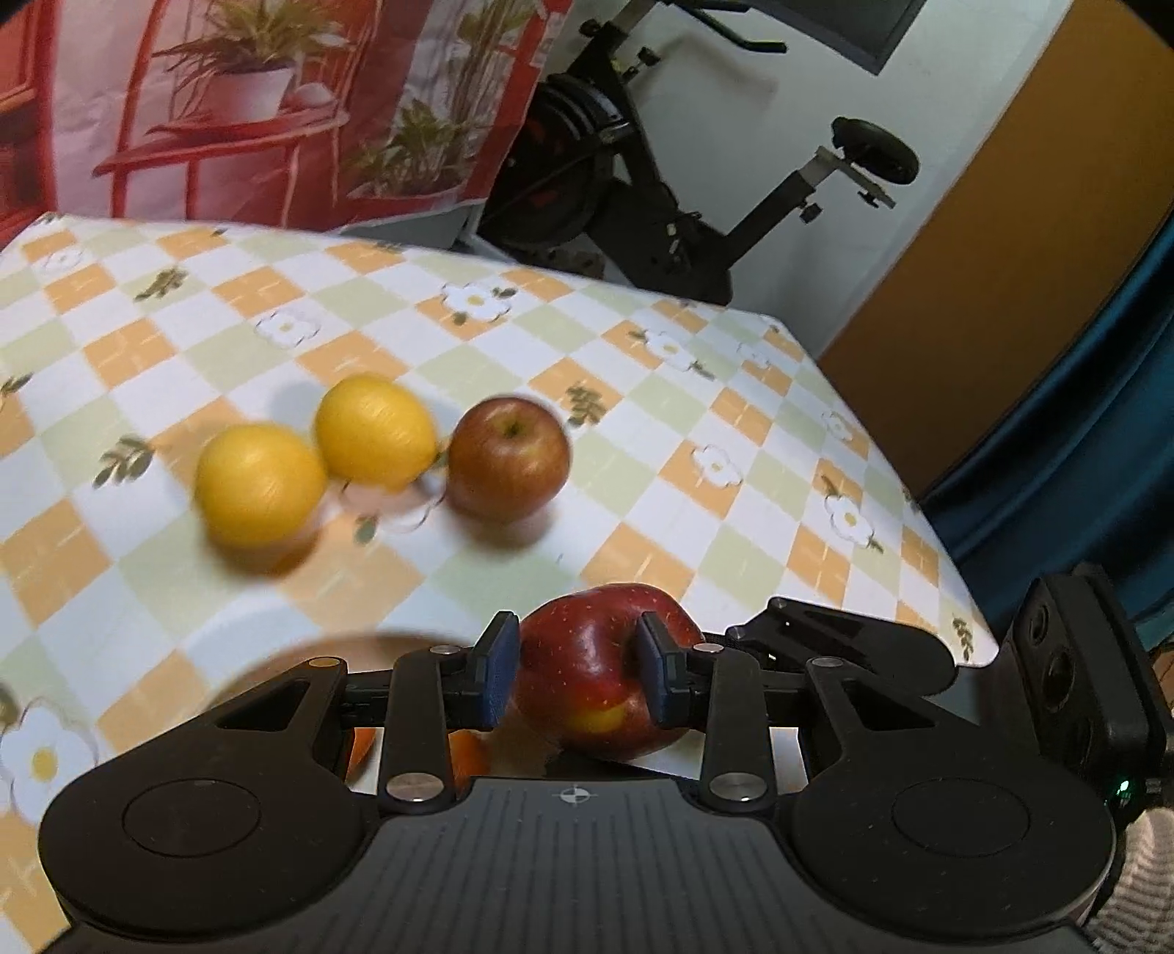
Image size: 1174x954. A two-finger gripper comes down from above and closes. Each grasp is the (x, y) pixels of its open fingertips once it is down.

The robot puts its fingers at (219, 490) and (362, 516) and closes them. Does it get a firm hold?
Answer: No

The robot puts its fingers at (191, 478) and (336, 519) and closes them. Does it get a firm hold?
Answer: Yes

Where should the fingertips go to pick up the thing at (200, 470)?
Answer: [[175, 510], [348, 487]]

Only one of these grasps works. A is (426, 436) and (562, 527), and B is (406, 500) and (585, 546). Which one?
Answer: A

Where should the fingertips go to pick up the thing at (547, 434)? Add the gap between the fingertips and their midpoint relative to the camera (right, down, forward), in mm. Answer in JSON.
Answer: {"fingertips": [[431, 445], [575, 487]], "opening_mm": 78, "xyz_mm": [-37, -15, 280]}

